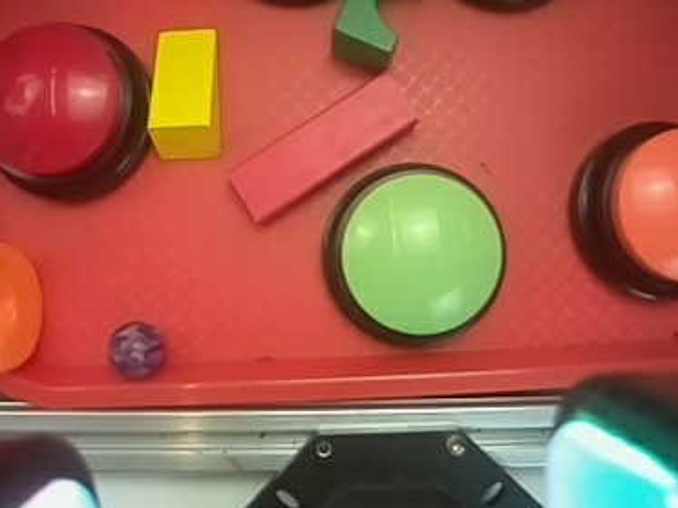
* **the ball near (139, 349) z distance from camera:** 0.276 m
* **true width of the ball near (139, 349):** 0.026 m
